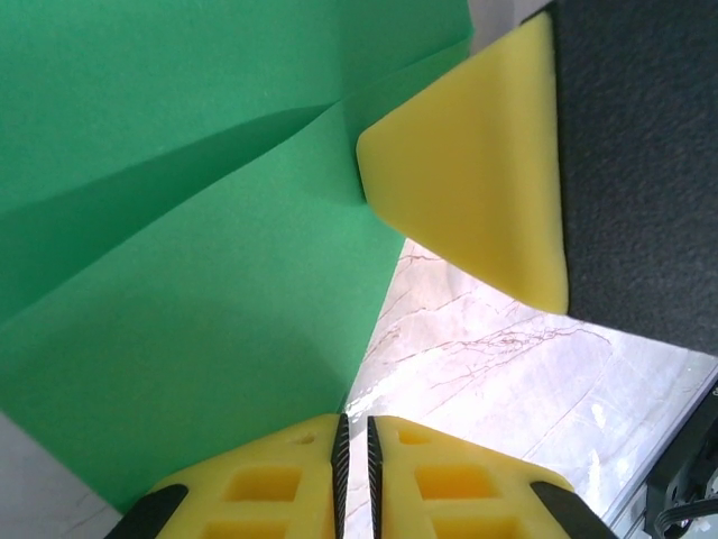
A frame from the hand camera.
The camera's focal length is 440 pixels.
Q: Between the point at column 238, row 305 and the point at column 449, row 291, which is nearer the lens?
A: The point at column 238, row 305
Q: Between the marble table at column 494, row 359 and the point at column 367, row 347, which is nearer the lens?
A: The point at column 367, row 347
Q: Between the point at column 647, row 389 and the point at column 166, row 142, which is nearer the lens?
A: The point at column 166, row 142
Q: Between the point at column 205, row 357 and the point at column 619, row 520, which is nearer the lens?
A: The point at column 205, row 357
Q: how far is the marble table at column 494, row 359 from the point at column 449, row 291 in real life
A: 3.2 centimetres
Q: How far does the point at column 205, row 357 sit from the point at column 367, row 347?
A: 3.5 centimetres
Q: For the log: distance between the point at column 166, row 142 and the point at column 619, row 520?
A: 28.6 centimetres
